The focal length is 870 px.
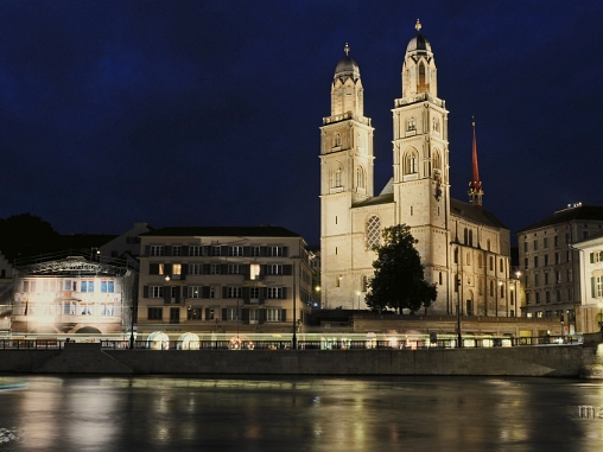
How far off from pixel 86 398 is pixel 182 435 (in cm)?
1579

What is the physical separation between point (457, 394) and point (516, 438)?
62.0 ft

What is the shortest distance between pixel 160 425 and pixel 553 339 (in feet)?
176

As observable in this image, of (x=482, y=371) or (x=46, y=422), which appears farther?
(x=482, y=371)

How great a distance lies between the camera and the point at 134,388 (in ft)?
153

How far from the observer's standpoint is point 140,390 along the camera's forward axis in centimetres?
4446

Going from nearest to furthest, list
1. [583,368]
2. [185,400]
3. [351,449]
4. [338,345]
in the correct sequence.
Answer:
[351,449] → [185,400] → [583,368] → [338,345]

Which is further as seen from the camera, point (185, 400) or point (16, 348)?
point (16, 348)

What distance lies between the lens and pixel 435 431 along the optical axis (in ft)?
86.0

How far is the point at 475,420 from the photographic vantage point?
29.6 metres

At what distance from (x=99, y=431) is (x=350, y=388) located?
2459 cm

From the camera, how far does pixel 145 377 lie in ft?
201

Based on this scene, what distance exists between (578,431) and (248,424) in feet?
33.4

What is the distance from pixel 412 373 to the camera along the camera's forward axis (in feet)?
222

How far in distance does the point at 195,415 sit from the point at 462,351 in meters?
40.3

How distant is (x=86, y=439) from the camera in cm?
2366

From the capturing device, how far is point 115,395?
40.6 metres

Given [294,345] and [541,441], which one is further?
[294,345]

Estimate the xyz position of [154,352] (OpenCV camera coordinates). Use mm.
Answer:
(-11363, 9841, 67330)

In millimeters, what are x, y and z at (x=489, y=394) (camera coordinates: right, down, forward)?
(9346, 8378, 43559)

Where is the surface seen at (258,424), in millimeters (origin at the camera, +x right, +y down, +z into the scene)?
(-1399, 6390, 28086)

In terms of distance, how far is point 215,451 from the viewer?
21599 mm

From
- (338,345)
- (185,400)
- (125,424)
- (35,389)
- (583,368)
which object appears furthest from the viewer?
(338,345)
